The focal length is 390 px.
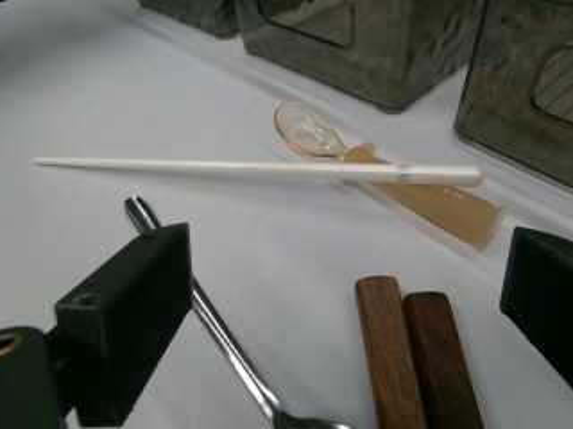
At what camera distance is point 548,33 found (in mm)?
145

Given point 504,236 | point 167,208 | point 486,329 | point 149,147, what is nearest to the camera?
point 486,329

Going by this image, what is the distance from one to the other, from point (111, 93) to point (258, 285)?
0.679ft

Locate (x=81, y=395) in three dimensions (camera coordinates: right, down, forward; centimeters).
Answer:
(-3.3, 3.0, 6.4)

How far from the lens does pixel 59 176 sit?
0.229m

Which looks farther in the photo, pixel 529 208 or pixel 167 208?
pixel 167 208

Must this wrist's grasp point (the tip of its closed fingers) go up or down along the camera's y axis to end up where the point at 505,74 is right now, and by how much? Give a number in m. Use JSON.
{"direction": "up", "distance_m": 0.071}

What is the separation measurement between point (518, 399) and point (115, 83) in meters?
0.314

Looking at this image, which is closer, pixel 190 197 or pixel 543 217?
pixel 543 217

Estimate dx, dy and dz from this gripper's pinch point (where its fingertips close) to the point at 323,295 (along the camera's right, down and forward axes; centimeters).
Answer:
(0.0, 2.4, 4.2)

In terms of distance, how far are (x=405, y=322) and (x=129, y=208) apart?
0.478 ft

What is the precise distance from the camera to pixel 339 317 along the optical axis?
0.147 metres

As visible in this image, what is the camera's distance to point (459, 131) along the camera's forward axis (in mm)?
203

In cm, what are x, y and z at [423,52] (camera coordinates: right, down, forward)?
(7.6, -9.0, 21.2)

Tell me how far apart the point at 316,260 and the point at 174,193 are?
0.285 ft

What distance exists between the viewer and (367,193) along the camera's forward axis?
18.8cm

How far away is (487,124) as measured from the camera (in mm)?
186

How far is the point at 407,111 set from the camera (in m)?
0.229

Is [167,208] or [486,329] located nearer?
[486,329]

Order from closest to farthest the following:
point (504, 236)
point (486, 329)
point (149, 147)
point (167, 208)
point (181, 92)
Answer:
point (486, 329) → point (504, 236) → point (167, 208) → point (149, 147) → point (181, 92)

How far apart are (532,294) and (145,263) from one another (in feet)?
0.263

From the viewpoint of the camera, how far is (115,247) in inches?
7.31

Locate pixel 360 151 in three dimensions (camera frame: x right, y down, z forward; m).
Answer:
(0.038, -0.032, 0.195)

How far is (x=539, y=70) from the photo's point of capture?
0.155 metres

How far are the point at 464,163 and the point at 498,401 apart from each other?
11.6 cm

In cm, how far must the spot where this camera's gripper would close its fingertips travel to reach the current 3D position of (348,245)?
5.9

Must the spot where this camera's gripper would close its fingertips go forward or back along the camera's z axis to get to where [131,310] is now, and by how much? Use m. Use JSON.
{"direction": "back", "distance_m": 0.042}
